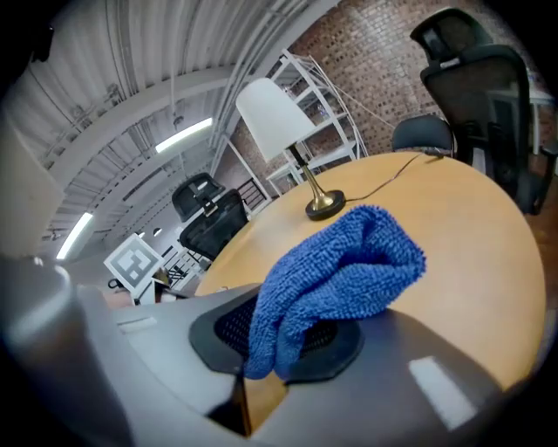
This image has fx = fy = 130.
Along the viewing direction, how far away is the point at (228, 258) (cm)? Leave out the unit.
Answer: 53.1
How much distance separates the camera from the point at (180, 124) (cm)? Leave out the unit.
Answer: 200.6
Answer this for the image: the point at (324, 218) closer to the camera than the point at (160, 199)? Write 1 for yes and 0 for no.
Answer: 1
